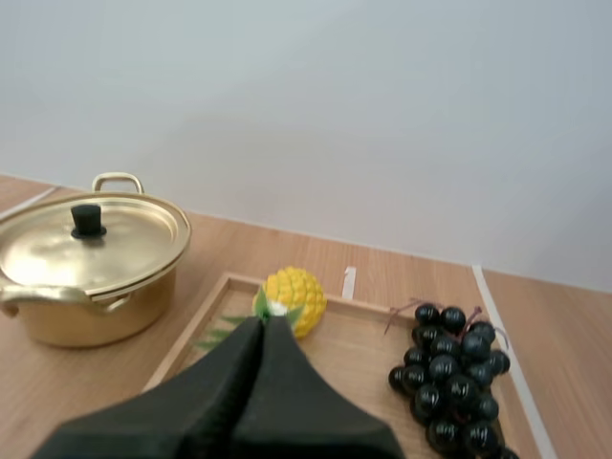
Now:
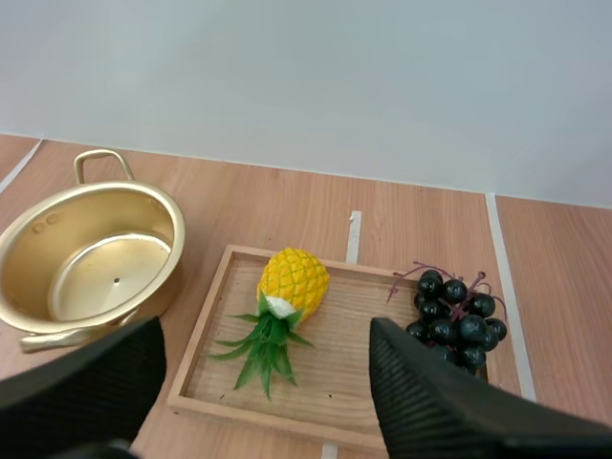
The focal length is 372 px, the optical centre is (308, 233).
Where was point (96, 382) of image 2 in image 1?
on the gripper
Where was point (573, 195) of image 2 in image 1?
[554, 272]
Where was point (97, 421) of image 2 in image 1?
on the gripper
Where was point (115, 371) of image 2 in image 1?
on the gripper
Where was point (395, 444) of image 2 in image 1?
on the gripper
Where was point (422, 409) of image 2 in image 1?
on the gripper
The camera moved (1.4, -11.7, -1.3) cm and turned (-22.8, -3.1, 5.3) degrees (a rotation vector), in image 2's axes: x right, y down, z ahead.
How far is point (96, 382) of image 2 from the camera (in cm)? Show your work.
In image 1: it moves with the camera, so can't triangulate
Estimated depth ≈ 8.1 cm
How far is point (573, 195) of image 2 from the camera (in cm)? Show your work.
In image 1: (554, 272)
Lens distortion: small
With the camera's turn undone = (554, 272) rotated by (22.8, 3.1, -5.3) degrees = (594, 92)
Shift in y = 92 - 195 = -103 px
Pixels from centre = 92 - 233 = -141 px
Depth = (focal length · move down - pixels from centre · move ahead) / shift = (372 · (-11.7) - (-141) · (-1.3)) / (-103) = (-4352.4 - 183.3) / (-103) = -4535.7 / (-103) = 44.0 cm
